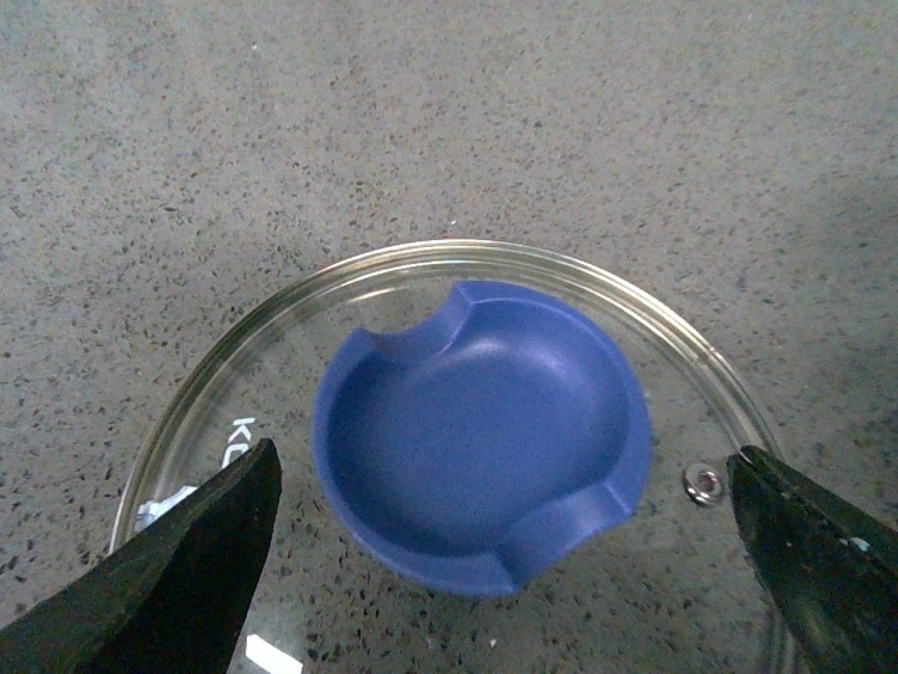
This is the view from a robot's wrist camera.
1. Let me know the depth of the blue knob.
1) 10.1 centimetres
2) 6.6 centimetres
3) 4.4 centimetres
1
